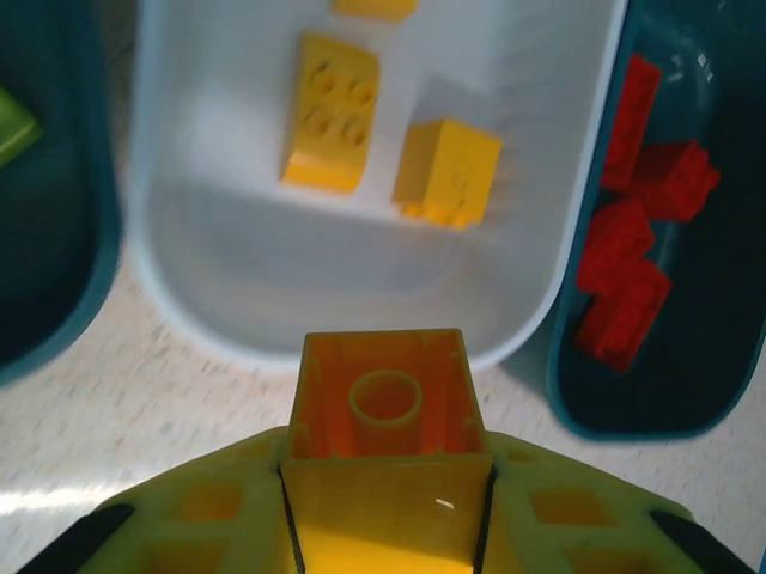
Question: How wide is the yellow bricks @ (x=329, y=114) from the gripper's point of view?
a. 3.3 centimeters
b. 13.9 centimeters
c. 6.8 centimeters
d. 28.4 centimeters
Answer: a. 3.3 centimeters

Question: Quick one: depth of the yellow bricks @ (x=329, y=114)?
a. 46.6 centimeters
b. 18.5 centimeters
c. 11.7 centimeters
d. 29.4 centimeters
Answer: b. 18.5 centimeters

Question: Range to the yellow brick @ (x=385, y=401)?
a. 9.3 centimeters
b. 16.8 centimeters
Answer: a. 9.3 centimeters

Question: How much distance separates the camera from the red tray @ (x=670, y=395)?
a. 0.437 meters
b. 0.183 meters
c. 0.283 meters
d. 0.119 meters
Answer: c. 0.283 meters

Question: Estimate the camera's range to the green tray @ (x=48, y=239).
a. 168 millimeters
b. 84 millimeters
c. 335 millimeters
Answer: a. 168 millimeters

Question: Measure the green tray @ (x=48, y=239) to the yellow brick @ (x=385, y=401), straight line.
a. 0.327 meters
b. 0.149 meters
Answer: b. 0.149 meters

